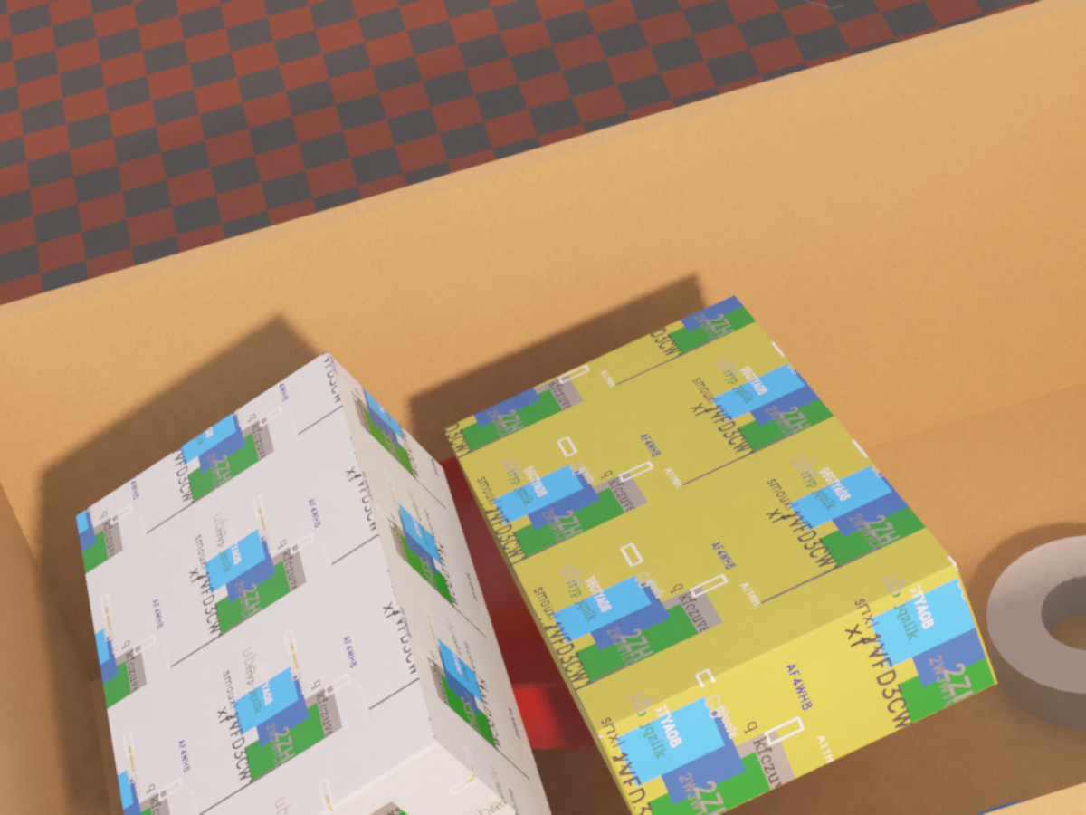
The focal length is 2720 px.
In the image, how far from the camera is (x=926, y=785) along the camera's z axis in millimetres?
864

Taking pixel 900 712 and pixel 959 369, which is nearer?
pixel 900 712

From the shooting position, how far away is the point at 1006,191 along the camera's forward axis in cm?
90.8

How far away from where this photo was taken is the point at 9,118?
121.1 centimetres

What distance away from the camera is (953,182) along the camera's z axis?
0.900 m

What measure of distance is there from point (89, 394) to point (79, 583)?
85 mm

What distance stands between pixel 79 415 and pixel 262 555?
158mm

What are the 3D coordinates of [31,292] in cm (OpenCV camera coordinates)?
(-21.1, -4.7, 112.1)

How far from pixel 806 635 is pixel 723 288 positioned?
0.821ft

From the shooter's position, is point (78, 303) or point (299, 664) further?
point (78, 303)

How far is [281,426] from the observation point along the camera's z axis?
76.9 cm

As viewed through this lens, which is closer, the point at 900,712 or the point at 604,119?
the point at 900,712

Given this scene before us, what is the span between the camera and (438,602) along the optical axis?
0.734 meters

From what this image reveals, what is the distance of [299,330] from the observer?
87.4 centimetres

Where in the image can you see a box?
(717, 565)

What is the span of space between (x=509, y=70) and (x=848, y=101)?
33.0cm

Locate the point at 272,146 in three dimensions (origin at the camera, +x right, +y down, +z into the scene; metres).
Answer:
(-0.116, -0.112, 1.164)

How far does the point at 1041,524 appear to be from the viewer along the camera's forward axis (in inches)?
36.74
